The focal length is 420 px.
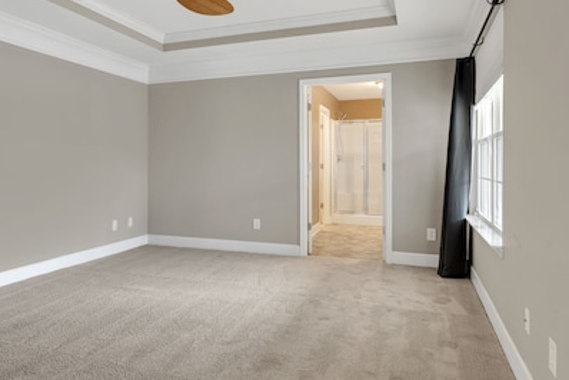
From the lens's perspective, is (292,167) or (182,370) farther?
(292,167)

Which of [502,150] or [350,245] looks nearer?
[502,150]

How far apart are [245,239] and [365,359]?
3.01m

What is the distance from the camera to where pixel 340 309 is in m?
3.18

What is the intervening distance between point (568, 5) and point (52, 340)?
120 inches

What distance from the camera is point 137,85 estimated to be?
5.32 m

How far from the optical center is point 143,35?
4357 mm

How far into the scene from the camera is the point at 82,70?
14.5 ft

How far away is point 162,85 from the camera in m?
5.45

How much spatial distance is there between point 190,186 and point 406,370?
3779 millimetres

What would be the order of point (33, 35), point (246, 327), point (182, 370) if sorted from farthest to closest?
point (33, 35) > point (246, 327) > point (182, 370)

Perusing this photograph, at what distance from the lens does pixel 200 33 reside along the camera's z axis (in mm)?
4502

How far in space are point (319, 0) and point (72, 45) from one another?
2.57 m

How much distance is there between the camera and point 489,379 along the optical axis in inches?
86.9

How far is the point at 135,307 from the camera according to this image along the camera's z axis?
3113mm

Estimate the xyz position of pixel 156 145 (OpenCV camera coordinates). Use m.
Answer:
(-1.74, -0.61, 5.50)

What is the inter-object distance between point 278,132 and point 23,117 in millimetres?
2706

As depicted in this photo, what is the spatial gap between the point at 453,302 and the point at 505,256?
940 mm

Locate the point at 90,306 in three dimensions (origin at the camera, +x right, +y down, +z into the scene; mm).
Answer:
(-1499, 896, 3110)

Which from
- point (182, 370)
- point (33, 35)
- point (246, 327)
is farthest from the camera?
point (33, 35)

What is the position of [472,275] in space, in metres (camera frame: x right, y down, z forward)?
(1.71, 0.78, 4.01)

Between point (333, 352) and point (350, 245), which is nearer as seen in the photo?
point (333, 352)

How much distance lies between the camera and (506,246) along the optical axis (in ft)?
8.45
